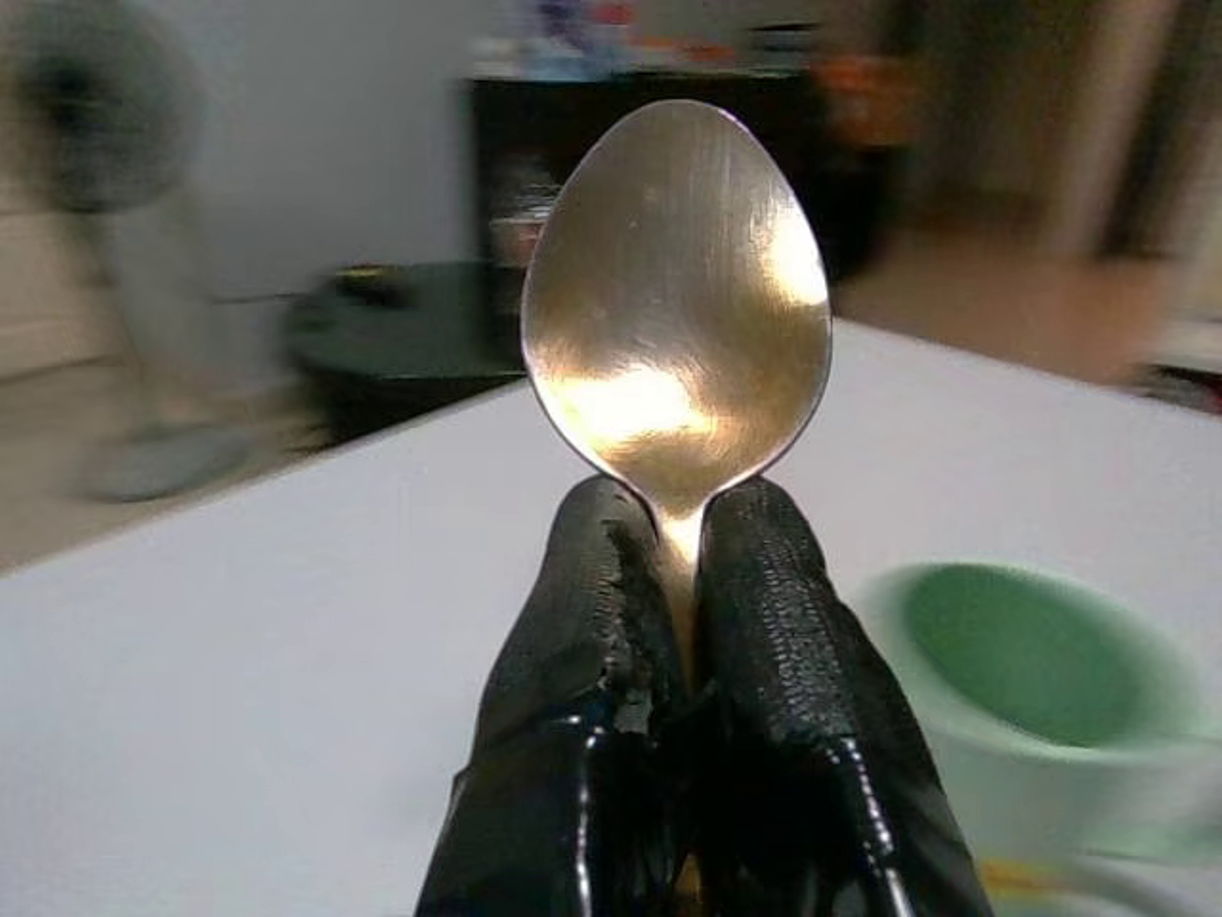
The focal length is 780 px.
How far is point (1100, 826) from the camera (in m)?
0.207
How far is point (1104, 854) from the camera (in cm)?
23.5
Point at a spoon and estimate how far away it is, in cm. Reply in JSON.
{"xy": [676, 325], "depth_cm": 10.7}
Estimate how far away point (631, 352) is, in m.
0.108
